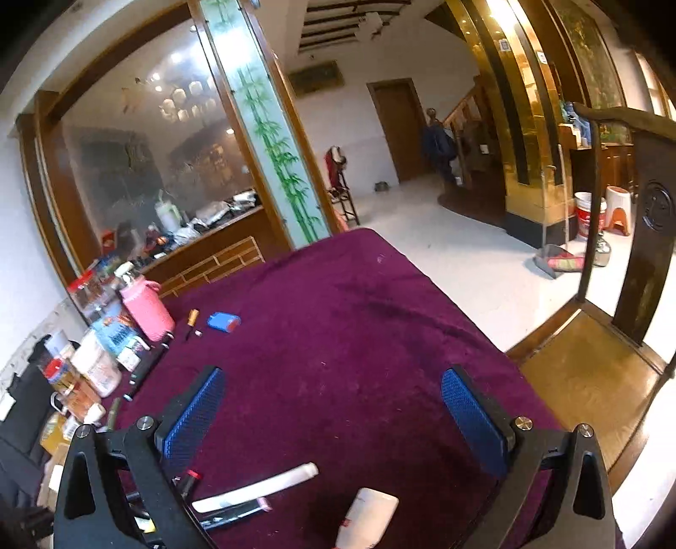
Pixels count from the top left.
Compute the depth of the pink knitted bottle cover near (146, 308) in camera coordinates. In feet, please.
=> I'd say 1.5 feet.
How far is the spot at (407, 180) from the pink knitted bottle cover near (146, 308) (feet)?
=> Best guess: 15.6 feet.
Tell me how far it is between the spot at (440, 83) and the spot at (124, 214). In feet, please.
=> Estimated: 17.1 feet.
Distance, the spot at (511, 302) to the spot at (339, 161) (feet)?
=> About 7.9 feet apart.
